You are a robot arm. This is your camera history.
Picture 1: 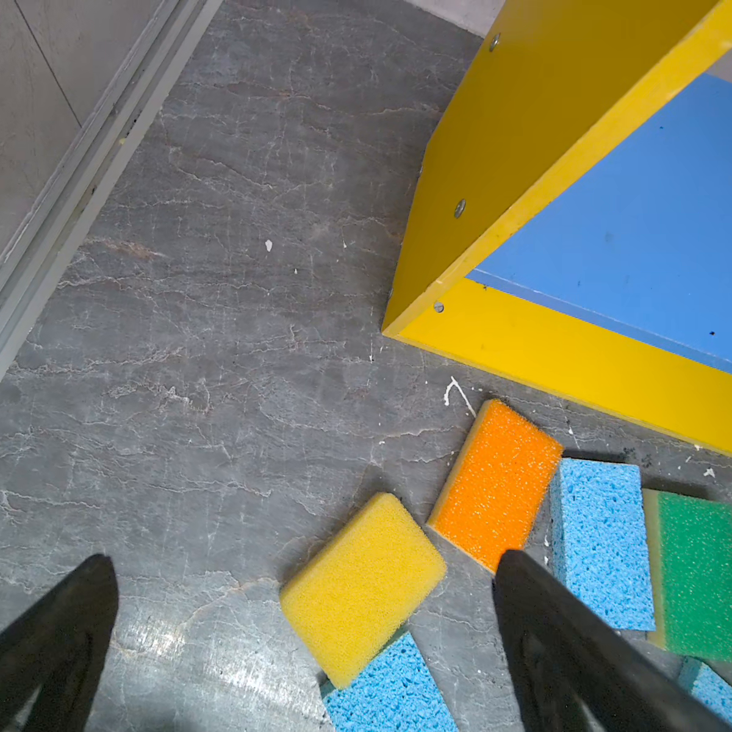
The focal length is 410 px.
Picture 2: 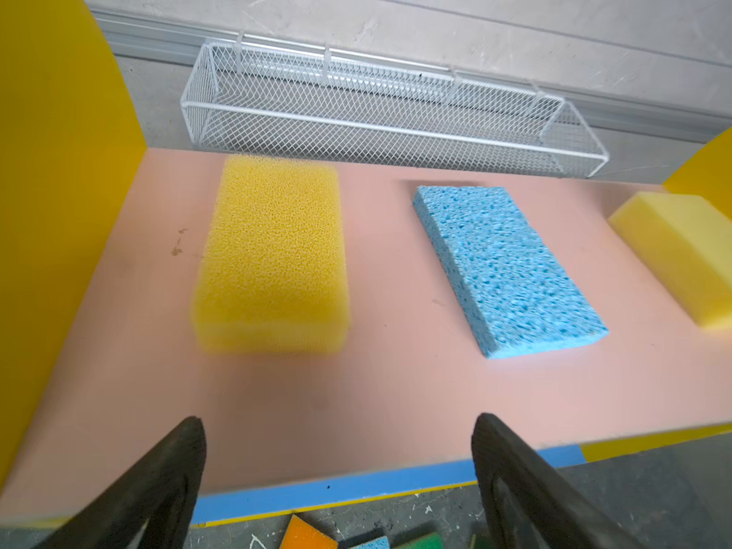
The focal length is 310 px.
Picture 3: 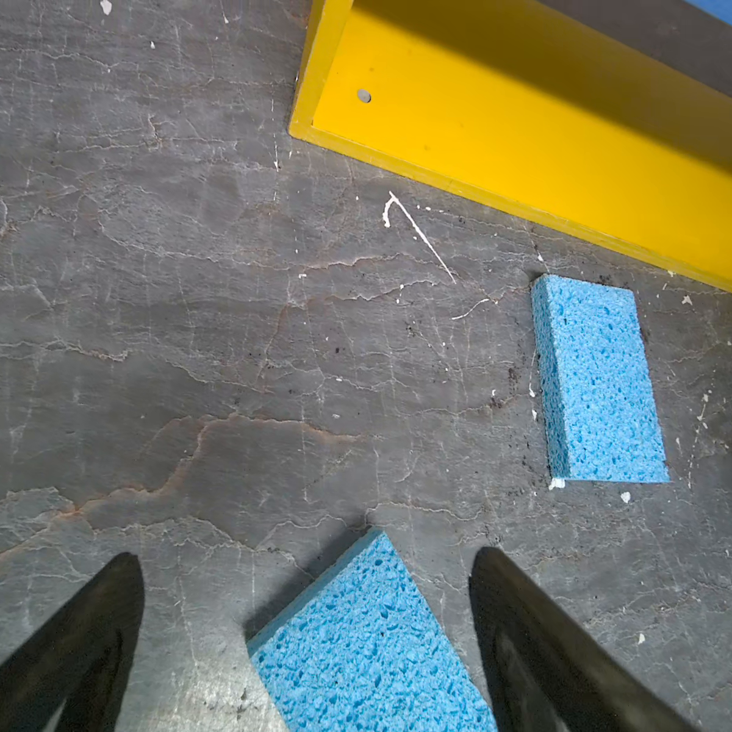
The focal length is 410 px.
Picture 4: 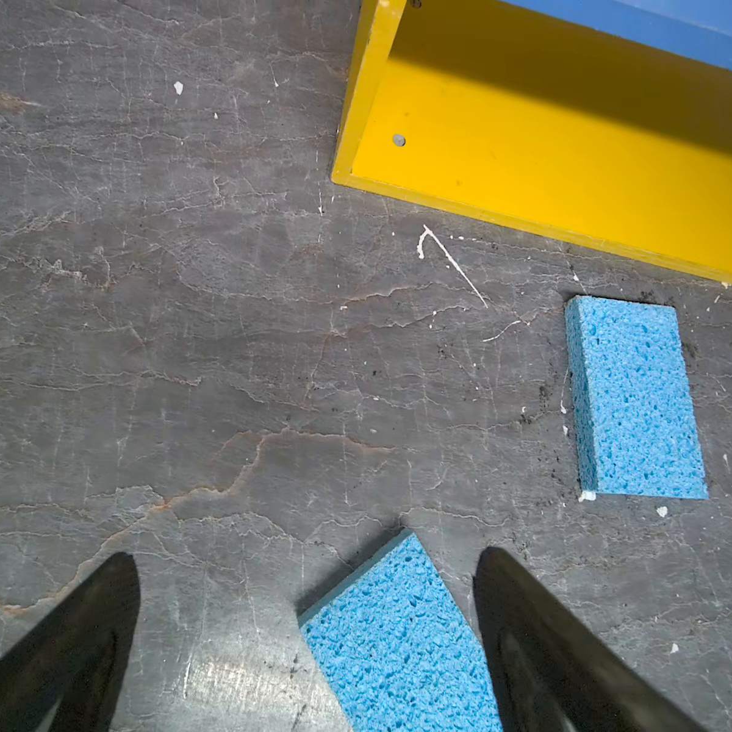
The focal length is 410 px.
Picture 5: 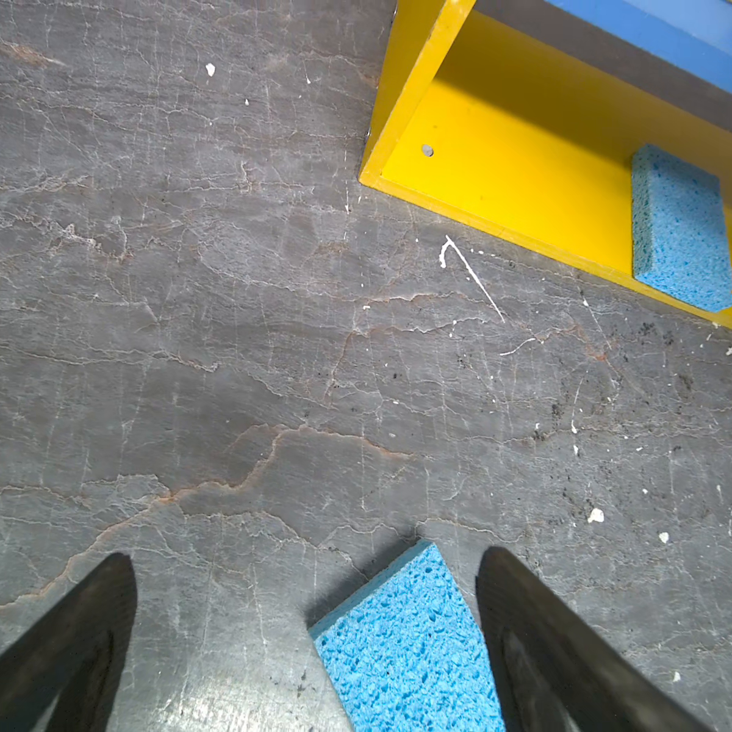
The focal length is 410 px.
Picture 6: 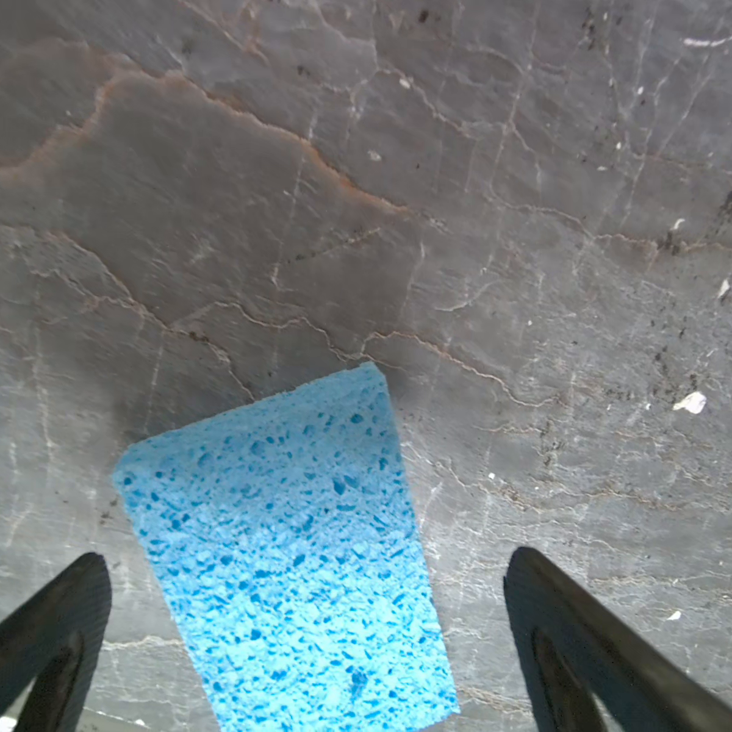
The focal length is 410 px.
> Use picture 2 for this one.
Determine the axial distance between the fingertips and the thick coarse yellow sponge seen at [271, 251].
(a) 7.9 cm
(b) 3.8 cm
a
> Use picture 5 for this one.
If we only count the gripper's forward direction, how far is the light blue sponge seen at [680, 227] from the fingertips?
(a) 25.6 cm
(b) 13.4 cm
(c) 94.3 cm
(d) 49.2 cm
a
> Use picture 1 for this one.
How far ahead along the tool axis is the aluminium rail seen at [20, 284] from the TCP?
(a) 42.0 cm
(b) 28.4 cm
b
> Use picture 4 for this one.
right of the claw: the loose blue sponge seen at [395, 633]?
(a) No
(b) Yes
b
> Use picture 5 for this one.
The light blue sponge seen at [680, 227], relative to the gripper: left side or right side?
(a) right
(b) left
a
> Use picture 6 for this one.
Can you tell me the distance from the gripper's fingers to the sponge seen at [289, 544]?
2.4 cm
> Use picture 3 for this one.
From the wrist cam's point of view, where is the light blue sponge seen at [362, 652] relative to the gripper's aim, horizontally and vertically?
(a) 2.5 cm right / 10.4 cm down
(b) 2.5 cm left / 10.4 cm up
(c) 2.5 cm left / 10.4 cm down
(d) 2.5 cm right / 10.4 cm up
a
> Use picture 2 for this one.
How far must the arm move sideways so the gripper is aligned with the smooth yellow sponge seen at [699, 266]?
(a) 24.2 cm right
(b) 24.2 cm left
a
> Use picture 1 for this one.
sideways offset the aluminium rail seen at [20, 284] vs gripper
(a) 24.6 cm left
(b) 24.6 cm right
a
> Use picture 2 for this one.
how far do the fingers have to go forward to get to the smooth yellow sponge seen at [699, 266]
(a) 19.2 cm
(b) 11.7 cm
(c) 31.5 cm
b
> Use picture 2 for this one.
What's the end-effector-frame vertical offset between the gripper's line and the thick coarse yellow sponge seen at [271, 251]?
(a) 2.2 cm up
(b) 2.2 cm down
a
